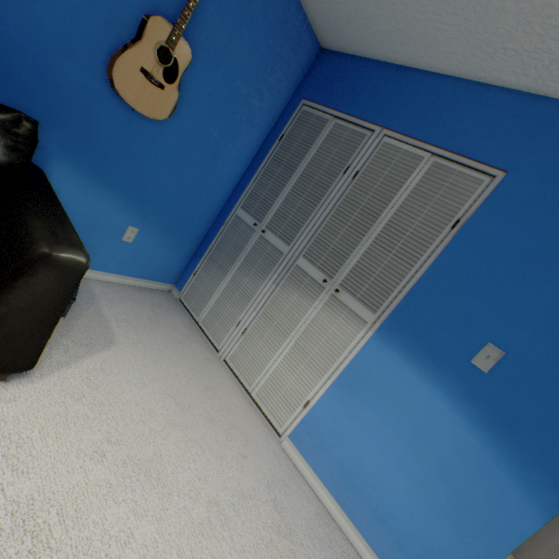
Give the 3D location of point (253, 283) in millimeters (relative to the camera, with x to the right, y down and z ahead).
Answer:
(-207, 32, 2248)

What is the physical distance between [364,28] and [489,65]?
2.66 ft

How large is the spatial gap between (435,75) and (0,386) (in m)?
2.82

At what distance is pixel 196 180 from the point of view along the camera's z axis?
2.25 m

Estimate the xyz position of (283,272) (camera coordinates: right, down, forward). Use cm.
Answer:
(3, -5, 212)

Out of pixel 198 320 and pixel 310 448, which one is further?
pixel 198 320

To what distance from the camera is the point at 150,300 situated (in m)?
2.41

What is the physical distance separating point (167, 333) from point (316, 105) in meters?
2.14

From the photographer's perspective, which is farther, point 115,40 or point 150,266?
point 150,266

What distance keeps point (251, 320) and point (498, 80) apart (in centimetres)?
211

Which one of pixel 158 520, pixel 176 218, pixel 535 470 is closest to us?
pixel 158 520

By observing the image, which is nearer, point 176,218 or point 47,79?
point 47,79

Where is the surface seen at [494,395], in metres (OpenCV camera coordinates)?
(1.04, 0.56, 1.35)

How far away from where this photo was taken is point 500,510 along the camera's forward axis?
1.27 meters

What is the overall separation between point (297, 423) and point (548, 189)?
6.24 feet

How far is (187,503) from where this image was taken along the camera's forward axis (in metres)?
1.22

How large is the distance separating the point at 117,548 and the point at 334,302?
4.94 feet

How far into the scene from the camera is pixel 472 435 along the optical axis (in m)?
1.37

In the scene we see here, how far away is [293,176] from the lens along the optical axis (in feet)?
7.29

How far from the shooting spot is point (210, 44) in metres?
1.76

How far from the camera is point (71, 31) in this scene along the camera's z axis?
1.36 metres

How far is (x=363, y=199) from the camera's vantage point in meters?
1.88

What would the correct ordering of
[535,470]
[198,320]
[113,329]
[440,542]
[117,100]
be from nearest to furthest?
[535,470] < [440,542] < [117,100] < [113,329] < [198,320]
